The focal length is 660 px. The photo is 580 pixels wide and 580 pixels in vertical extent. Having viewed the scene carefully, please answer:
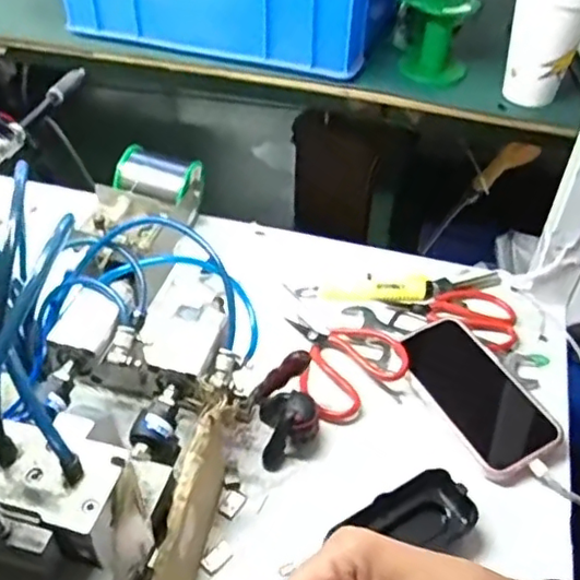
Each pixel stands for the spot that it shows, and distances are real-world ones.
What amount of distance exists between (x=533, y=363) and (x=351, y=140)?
100.8cm

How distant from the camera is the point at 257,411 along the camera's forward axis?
540 mm

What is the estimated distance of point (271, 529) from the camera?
1.535ft

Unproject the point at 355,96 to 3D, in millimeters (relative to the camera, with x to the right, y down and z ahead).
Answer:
(65, -190, 656)

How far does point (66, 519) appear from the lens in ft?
0.905

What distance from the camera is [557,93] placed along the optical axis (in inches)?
24.88

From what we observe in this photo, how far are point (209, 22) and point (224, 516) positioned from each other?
19.99 inches

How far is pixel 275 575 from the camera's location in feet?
1.446

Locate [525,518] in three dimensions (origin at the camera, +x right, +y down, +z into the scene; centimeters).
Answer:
(17.5, 16.9, 47.7)

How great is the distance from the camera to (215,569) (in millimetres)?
444

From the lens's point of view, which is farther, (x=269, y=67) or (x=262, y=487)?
(x=269, y=67)

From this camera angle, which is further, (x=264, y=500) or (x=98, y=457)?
(x=264, y=500)

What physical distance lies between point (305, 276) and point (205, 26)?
295mm

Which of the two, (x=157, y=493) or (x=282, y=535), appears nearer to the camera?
(x=157, y=493)

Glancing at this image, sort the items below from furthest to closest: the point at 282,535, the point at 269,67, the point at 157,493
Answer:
the point at 269,67 → the point at 282,535 → the point at 157,493

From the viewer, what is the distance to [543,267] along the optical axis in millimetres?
611

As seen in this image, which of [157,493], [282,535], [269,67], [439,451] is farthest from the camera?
[269,67]

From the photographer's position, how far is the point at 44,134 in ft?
4.744

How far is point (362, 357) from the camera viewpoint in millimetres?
581

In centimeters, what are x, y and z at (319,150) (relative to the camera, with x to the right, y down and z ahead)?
(7.2, -33.4, 159.3)

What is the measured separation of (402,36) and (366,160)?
0.796 m

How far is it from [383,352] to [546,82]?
297 millimetres

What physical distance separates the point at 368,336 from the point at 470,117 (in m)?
0.240
